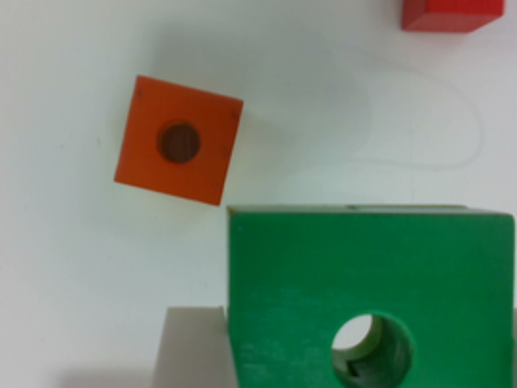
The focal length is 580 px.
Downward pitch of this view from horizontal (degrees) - 84°
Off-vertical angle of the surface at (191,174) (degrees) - 88°
